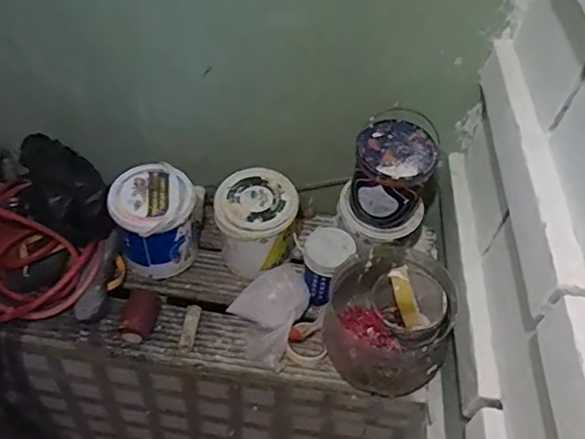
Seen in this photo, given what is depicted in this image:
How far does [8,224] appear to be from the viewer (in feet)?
4.016

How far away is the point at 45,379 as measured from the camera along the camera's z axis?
1.212 metres

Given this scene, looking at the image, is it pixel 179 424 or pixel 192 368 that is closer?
pixel 192 368

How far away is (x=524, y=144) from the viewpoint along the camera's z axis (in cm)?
80.6

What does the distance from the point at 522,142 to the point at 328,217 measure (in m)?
0.638

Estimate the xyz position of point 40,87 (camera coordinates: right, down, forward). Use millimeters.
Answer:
(-492, -257, 1065)

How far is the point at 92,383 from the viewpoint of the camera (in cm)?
122.3

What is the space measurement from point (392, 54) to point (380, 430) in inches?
32.02

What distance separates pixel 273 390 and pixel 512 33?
0.825m

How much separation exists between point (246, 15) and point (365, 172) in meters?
0.440

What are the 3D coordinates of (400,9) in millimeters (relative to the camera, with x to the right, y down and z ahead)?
(203, -394, 1030)

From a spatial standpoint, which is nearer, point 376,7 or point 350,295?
point 376,7

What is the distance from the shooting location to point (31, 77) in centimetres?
102.8

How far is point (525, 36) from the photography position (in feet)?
3.232

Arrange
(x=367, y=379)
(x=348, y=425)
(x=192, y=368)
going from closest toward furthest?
1. (x=367, y=379)
2. (x=192, y=368)
3. (x=348, y=425)

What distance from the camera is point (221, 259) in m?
1.295

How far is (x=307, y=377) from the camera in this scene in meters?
1.108

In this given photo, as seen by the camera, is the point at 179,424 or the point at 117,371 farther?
the point at 179,424

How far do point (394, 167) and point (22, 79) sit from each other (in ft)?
2.367

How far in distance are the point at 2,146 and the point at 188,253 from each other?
490 mm

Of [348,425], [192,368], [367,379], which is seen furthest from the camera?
[348,425]

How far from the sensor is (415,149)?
1.042 m

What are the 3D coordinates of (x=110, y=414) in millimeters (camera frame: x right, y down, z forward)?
(-436, 465, 1308)
